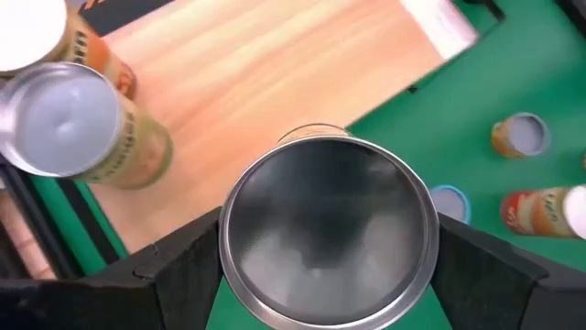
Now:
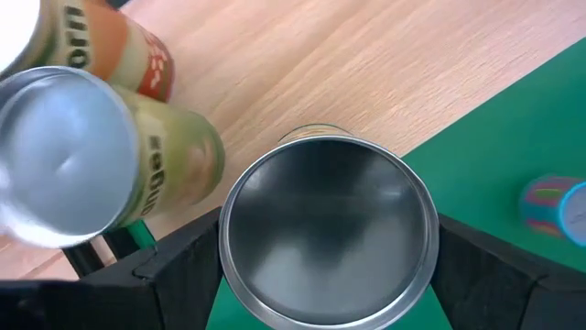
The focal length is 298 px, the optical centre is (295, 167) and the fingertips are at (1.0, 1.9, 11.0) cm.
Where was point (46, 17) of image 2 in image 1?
[67, 34]
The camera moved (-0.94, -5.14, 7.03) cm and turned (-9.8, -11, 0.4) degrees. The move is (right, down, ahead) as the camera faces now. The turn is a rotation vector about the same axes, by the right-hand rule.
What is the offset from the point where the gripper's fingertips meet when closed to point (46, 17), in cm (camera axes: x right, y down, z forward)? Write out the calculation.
In image 1: (67, 34)
Lens distortion: small
With the camera's turn undone = (67, 34) rotated by (9.8, 11, -0.4) degrees = (131, -10)
Shift in x = 131 - 46 = 85 px
Pixels from centre = 131 - 295 = -164 px
Depth = (focal length * move right - pixels from centre * move ahead) / shift = (298 * (-0.94) - (-164) * 7.03) / 85 = (-280.12 - (-1152.92)) / 85 = 872.8 / 85 = 10.3 cm
Right of the camera: about -8.8 cm
Down from the camera: about -5.3 cm
From the fingertips = (right, down, depth) - fingertips = (-8.8, -5.3, 10.3) - (1.0, 1.9, 11.0) = (-9.8, -7.2, -0.7) cm
Would closing now pinch that exact spot? no
